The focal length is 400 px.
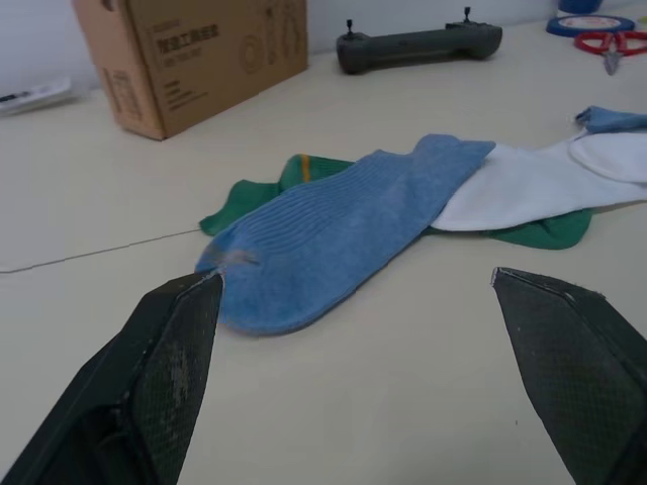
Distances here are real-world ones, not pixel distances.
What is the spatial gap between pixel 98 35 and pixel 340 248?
0.32m

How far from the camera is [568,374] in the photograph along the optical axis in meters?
0.07

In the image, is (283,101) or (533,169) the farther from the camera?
(283,101)

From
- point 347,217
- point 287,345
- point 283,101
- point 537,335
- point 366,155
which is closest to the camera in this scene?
point 537,335

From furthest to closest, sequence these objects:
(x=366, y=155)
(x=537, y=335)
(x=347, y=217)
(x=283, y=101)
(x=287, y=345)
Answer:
1. (x=283, y=101)
2. (x=366, y=155)
3. (x=347, y=217)
4. (x=287, y=345)
5. (x=537, y=335)

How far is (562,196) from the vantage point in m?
0.25

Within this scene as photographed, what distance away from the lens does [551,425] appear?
0.08 metres

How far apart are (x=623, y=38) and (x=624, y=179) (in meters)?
0.39

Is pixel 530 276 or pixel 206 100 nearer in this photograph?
pixel 530 276

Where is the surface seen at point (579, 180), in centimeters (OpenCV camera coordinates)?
(17.2, -4.1, 26.4)

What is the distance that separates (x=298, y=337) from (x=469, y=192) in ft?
0.46

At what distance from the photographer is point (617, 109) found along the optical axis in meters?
0.38

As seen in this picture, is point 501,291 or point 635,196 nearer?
point 501,291

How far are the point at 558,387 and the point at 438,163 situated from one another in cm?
21.0

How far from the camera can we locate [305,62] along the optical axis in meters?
0.57

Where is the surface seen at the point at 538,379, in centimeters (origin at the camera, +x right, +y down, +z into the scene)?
(4.5, 2.8, 8.2)

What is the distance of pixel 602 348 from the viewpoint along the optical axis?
0.208ft

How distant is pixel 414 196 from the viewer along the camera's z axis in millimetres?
260

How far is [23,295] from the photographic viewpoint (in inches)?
9.56

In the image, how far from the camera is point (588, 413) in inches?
2.61

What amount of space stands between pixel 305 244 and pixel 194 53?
27.8cm

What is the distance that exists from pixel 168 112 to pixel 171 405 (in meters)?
0.39

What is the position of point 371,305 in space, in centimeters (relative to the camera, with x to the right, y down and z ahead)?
(2.7, 3.4, 21.2)
